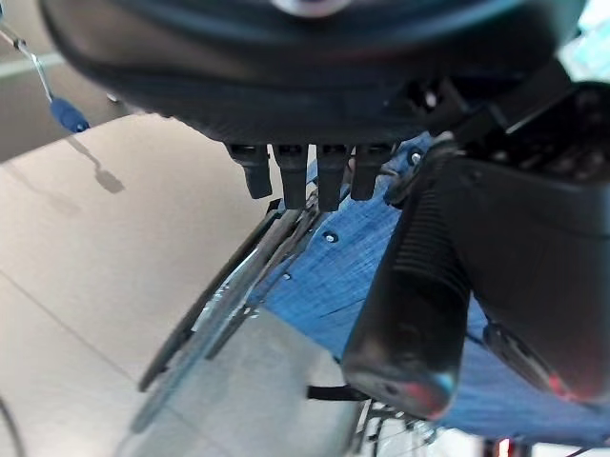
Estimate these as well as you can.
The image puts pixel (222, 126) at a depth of 0.072 m.
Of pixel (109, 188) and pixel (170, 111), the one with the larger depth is pixel (109, 188).
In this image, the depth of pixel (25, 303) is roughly 0.549 m.
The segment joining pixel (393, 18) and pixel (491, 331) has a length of 0.080 m.
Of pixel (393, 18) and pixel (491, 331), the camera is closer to pixel (393, 18).
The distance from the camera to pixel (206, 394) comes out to 0.628 m.
